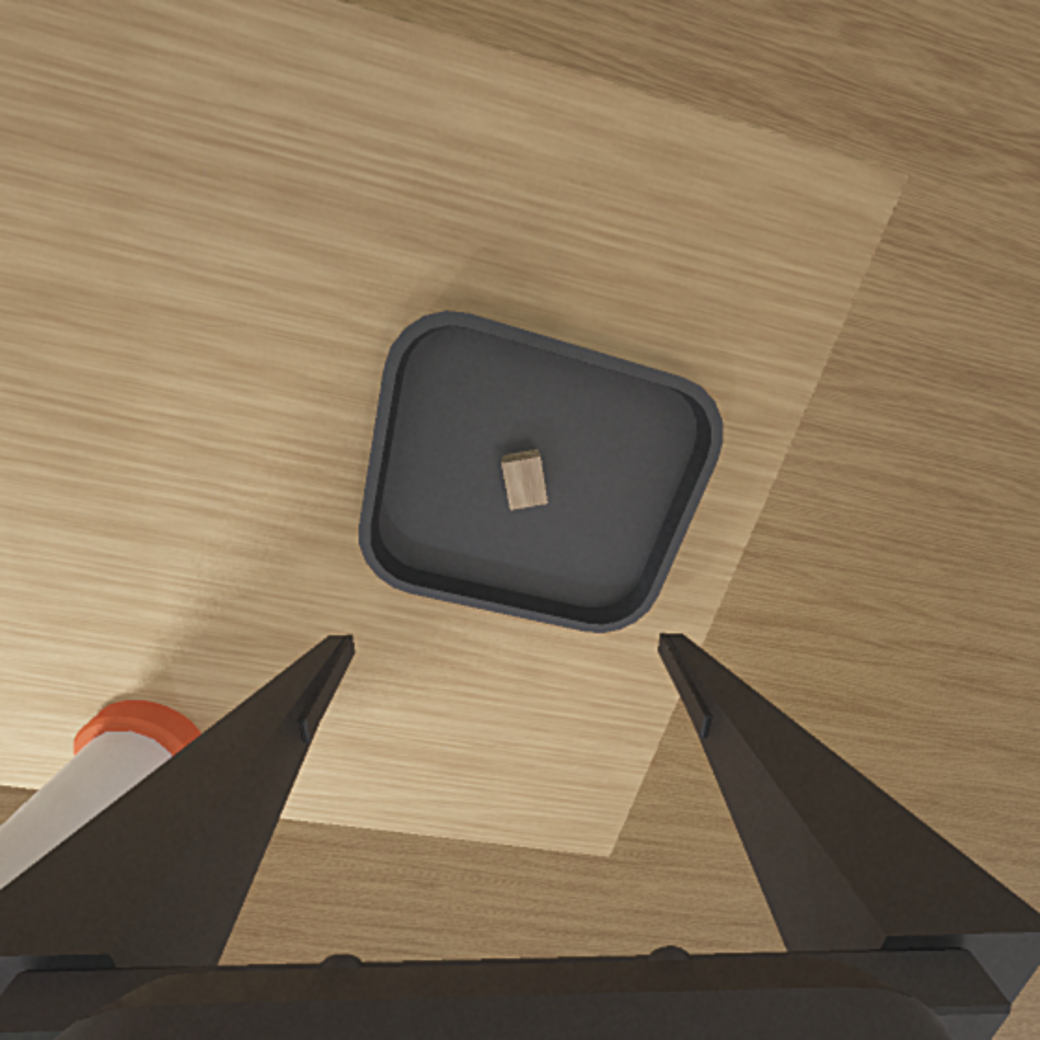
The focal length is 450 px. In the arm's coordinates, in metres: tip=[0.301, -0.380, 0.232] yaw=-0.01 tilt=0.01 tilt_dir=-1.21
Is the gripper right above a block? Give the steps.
Block: pixel (524, 480)
Where the gripper would land: (507, 487)
Error right in the image ~ 0.011 m
Error up in the image ~ 0.005 m
Image right, in the arm's axes = (cos(yaw), sin(yaw)) = (cos(-0.01), sin(-0.01)) = (1.000, -0.010)
Image up, in the arm's axes = (-sin(yaw), cos(yaw)) = (0.010, 1.000)
Move = error right * image right + error up * image up = 0.011 * (1.000, -0.010) + 0.005 * (0.010, 1.000) = (0.011, 0.005) m
New position = tip + move = (0.301, -0.380) + (0.011, 0.005) = (0.312, -0.375) m
Distance to move = sqrt(0.011**2 + 0.005**2) = 0.012 m
Lined up (within 0.02 m)? 0.012 < 0.02, so yes
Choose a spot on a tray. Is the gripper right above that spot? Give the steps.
Tray: pixel (593, 459)
Where the gripper would land: (507, 487)
Error right in the image ~ 0.056 m
Error up in the image ~ 0.013 m
Image right, in the arm's axes = (cos(yaw), sin(yaw)) = (cos(-0.01), sin(-0.01)) = (1.000, -0.010)
Image up, in the arm's axes = (-sin(yaw), cos(yaw)) = (0.010, 1.000)
Move = error right * image right + error up * image up = 0.056 * (1.000, -0.010) + 0.013 * (0.010, 1.000) = (0.056, 0.012) m
New position = tip + move = (0.301, -0.380) + (0.056, 0.012) = (0.357, -0.368) m
Distance to move = sqrt(0.056**2 + 0.012**2) = 0.057 m
Lined up (within 0.02 m)? 0.057 >= 0.02, so no
